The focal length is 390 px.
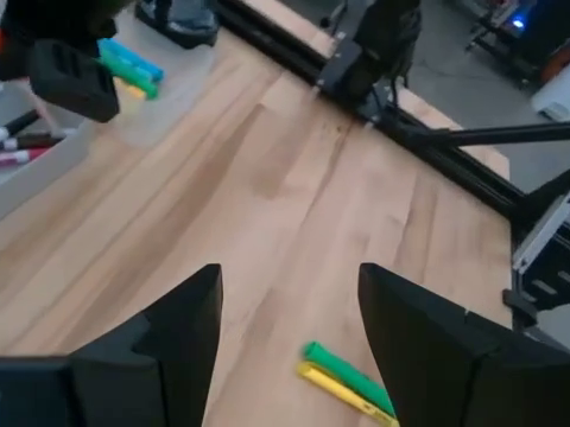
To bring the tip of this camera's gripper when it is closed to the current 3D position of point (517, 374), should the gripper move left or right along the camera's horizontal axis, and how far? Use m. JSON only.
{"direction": "right", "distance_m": 0.028}

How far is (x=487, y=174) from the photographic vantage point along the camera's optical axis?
71.0cm

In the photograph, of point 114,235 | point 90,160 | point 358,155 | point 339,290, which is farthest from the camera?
point 358,155

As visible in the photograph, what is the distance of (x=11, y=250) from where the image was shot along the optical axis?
1.054ft

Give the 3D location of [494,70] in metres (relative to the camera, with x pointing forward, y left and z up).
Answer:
(3.551, -1.862, 1.276)

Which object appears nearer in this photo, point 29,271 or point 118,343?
point 118,343

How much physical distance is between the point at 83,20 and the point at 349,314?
37.9cm

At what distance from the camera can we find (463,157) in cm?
70.5

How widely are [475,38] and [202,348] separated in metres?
4.346

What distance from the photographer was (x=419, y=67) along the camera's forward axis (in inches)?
116.12

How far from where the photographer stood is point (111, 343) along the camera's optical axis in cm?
6.1

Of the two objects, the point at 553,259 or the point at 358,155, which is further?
the point at 553,259

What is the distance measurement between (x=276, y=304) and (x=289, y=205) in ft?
0.446

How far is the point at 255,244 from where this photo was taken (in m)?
0.439

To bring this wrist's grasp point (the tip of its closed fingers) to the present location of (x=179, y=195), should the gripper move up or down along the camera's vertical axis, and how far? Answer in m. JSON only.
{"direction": "up", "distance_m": 0.041}

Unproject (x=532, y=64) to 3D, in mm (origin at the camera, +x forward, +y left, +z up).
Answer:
(3630, -2237, 1351)

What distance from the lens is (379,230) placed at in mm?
541

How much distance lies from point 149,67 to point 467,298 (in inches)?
20.83

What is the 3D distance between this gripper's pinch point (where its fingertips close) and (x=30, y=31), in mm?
262

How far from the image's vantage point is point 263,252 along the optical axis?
0.438 m

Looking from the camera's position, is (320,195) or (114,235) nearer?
(114,235)

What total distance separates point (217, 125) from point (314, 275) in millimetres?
236

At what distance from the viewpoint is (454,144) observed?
2.116 ft

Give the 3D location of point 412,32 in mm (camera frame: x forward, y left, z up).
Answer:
(557, -180, 256)

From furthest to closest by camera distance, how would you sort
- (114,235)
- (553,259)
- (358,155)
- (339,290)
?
(553,259), (358,155), (339,290), (114,235)

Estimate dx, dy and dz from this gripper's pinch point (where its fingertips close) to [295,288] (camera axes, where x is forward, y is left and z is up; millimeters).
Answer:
(322, -8, -64)

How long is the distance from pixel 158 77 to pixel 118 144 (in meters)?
0.117
